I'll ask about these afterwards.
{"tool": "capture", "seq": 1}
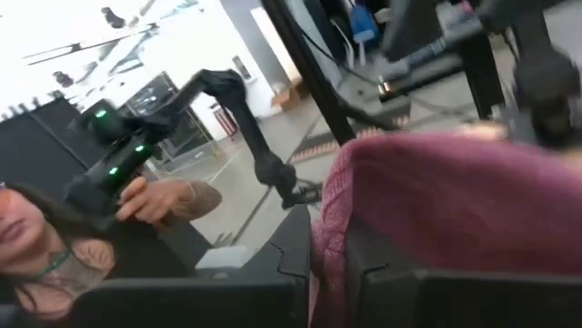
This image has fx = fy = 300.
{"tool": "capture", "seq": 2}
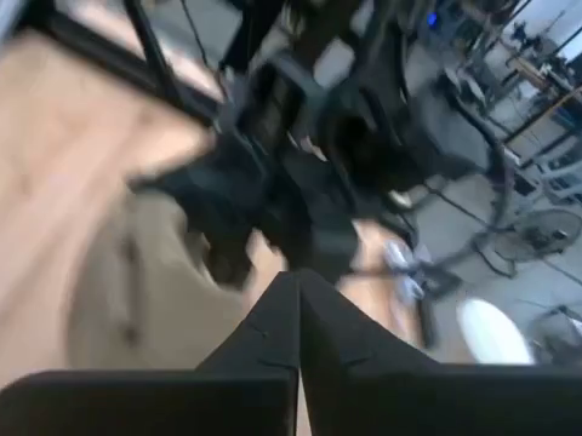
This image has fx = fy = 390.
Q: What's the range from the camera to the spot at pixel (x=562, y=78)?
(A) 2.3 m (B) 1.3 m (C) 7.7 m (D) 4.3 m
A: (D)
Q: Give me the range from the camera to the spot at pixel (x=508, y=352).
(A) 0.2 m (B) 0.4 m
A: (B)
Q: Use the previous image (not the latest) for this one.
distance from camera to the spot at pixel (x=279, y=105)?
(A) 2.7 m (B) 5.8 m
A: (B)
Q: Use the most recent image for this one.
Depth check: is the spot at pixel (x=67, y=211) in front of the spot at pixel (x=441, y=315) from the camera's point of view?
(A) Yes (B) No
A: (A)
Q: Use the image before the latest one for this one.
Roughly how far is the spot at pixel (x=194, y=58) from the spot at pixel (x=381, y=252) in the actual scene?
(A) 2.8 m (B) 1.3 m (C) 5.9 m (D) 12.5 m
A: (C)
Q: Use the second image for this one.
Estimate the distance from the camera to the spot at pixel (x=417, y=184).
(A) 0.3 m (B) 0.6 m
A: (A)
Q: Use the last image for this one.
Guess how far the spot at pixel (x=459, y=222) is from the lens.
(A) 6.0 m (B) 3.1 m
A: (B)
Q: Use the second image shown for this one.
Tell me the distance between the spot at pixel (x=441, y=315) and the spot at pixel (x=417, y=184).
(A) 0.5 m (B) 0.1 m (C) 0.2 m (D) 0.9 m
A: (A)
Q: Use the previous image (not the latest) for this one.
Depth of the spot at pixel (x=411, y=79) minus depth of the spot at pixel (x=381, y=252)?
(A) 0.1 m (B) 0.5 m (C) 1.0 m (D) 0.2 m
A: (C)
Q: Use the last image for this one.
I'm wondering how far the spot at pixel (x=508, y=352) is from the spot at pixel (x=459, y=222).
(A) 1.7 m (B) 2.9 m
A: (B)
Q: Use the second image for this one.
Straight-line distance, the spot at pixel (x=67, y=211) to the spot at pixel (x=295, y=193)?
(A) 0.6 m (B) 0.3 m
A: (B)
